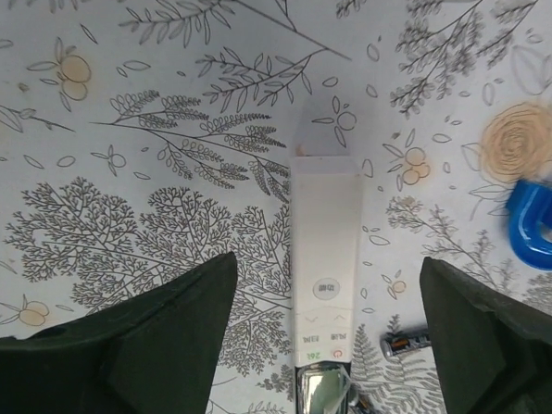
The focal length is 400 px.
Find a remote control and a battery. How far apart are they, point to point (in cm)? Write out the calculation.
Remote control: at (325, 176), depth ≈ 15.0 cm
Battery: at (404, 343), depth ≈ 22.9 cm
Gap in the image plane ≈ 9.8 cm
Depth gap = 22.9 - 15.0 = 7.9 cm
Straight-line distance = √(gap in the image plane² + depth gap²) = √(9.8² + 7.9²) = 12.6 cm
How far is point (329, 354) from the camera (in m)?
0.20
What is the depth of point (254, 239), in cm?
19.0
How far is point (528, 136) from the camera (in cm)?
19.0
